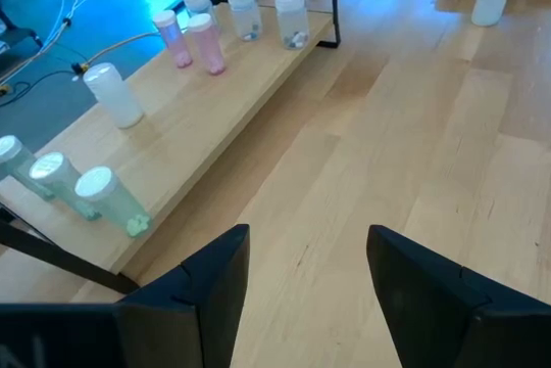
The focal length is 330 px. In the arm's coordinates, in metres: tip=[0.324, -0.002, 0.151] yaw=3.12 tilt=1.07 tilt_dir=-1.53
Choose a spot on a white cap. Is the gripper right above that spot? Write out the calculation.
White cap: pixel (4, 148)
Where the gripper would land: (322, 364)
Error right in the picture: about -0.250 m
Error up in the picture: about 0.147 m
Picture right, in the arm's axes = (cos(yaw), sin(yaw)) = (cos(3.12), sin(3.12)) = (-1.000, 0.022)
Picture up, in the arm's axes = (-sin(yaw), cos(yaw)) = (-0.022, -1.000)
Move = error right * picture right + error up * picture up = -0.250 * (-1.000, 0.022) + 0.147 * (-0.022, -1.000) = (0.247, -0.152) m
Target = tip + move = (0.324, -0.002) + (0.247, -0.152) = (0.571, -0.154) m
Length of the move = sqrt(0.247^2 + (-0.152)^2) = 0.290 m
Lined up (within 0.02 m)? 0.290 >= 0.02, so no
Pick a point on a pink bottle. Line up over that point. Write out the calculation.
Pink bottle: pixel (201, 27)
Where the gripper would land: (322, 364)
Error right in the picture: about -0.097 m
Error up in the picture: about 0.295 m
Picture right, in the arm's axes = (cos(yaw), sin(yaw)) = (cos(3.12), sin(3.12)) = (-1.000, 0.022)
Picture up, in the arm's axes = (-sin(yaw), cos(yaw)) = (-0.022, -1.000)
Move = error right * picture right + error up * picture up = -0.097 * (-1.000, 0.022) + 0.295 * (-0.022, -1.000) = (0.091, -0.297) m
Target = tip + move = (0.324, -0.002) + (0.091, -0.297) = (0.415, -0.299) m
Length of the move = sqrt(0.091^2 + (-0.297)^2) = 0.311 m
Lined up to begin with (within 0.02 m)? 0.311 >= 0.02, so no
